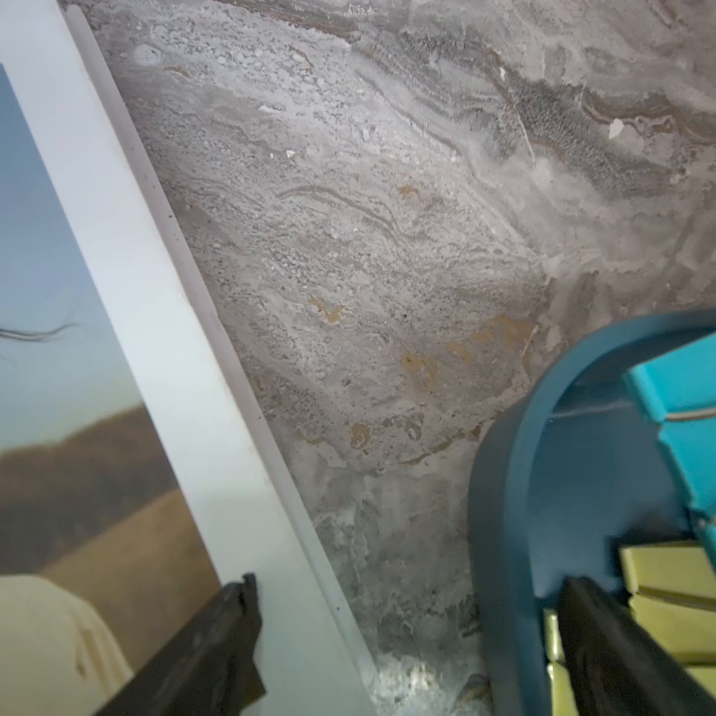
If I want the fingers aimed exactly at the magazine, how do I shift them without going forward in centimeters?
left by 8.0 centimetres, up by 2.1 centimetres
What is the remaining forward travel for the fingers to reach the magazine in centimeters?
about 0.9 centimetres
